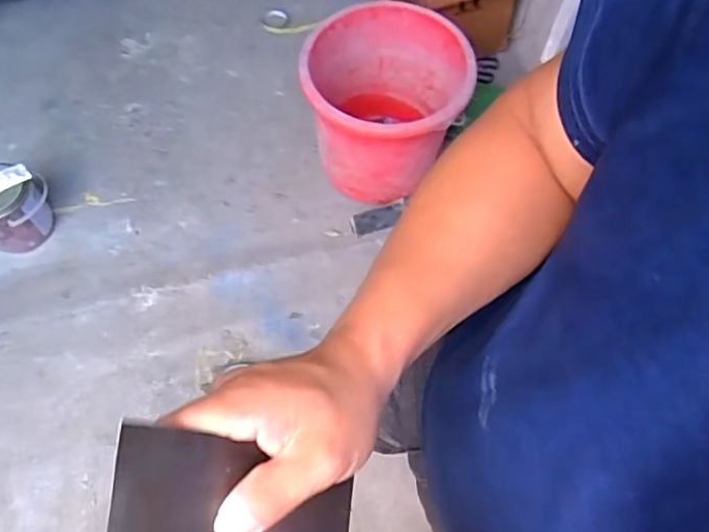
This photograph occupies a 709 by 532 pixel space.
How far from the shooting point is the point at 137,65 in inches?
74.39

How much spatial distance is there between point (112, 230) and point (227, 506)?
139.7cm

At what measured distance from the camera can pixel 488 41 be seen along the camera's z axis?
181.1cm

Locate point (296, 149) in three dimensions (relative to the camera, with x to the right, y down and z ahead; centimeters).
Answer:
(-16.9, -33.3, 171.3)

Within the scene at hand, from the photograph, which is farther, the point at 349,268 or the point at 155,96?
the point at 155,96

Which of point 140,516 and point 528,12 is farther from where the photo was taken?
point 528,12

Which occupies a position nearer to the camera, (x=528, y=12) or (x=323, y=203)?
(x=323, y=203)

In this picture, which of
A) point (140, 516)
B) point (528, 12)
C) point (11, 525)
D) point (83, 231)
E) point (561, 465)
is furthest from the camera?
point (528, 12)

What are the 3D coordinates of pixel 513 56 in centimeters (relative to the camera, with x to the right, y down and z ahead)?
(48.0, -63.3, 186.8)

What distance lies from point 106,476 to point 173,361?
0.285 metres

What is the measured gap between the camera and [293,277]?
1444 millimetres

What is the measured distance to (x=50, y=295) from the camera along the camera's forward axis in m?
1.415

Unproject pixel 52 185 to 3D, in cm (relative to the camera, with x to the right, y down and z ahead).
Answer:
(-81.9, -21.7, 156.9)

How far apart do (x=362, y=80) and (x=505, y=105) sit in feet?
4.245

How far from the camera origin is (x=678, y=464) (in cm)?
24.1

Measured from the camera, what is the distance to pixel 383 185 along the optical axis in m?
1.512

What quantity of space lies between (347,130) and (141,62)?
0.974 m

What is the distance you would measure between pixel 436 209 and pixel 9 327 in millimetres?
1343

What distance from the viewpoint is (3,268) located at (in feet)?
4.788

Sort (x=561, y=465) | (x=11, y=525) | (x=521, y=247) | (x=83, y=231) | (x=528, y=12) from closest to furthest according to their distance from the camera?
(x=561, y=465)
(x=521, y=247)
(x=11, y=525)
(x=83, y=231)
(x=528, y=12)

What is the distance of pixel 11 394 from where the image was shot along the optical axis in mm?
1277

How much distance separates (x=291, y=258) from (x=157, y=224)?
1.233ft

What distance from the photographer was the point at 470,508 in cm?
37.9
